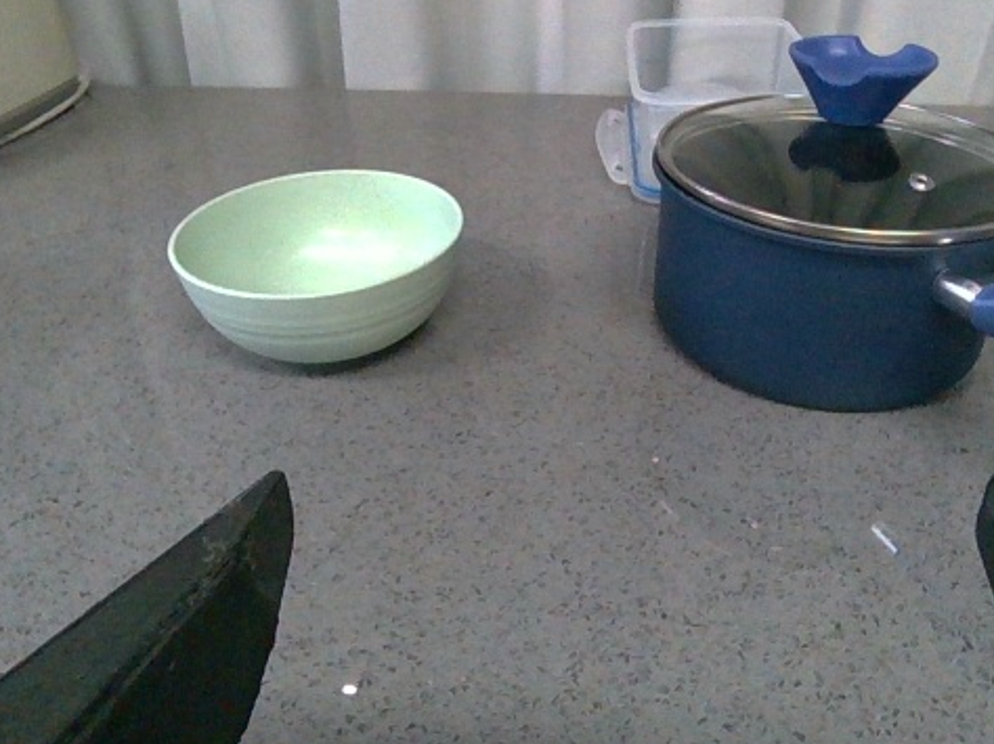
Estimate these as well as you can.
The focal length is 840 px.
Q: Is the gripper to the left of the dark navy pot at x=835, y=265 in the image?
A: yes
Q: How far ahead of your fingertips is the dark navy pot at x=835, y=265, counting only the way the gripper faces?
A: 209 millimeters
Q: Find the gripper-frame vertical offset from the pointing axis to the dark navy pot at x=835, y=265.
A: down: 76 millimeters
